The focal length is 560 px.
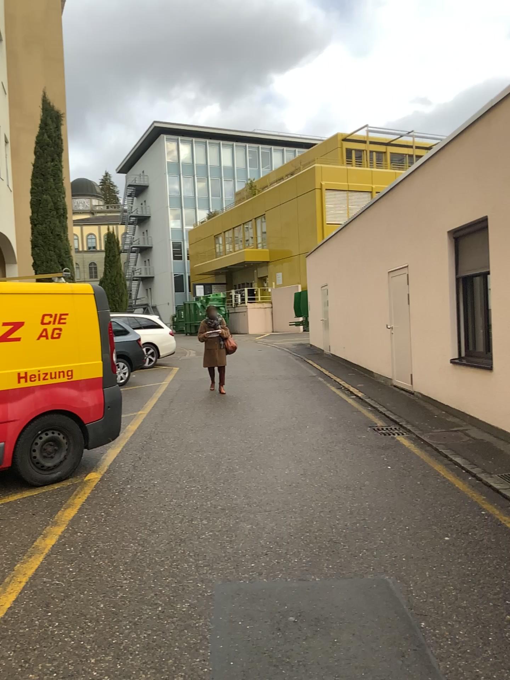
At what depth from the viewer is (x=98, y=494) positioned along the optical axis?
4809 millimetres

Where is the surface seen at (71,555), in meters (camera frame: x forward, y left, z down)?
(3.66, 1.18, 1.45)

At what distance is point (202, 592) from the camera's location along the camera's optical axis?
124 inches

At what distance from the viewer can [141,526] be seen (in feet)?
13.4

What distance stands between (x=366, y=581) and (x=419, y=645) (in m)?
0.51

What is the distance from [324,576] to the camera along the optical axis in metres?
3.33

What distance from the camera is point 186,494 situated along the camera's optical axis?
15.4 feet

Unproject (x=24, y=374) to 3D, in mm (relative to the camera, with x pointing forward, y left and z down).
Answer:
(4996, 2038, 372)

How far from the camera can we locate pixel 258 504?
175 inches

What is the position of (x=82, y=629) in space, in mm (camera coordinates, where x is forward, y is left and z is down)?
(2814, 856, 1482)

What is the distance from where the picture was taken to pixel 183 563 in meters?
3.49

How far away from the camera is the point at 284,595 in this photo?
3.05 meters

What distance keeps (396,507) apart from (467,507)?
532 mm

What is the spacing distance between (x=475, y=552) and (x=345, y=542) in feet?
2.68

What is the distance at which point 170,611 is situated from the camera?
2959 millimetres
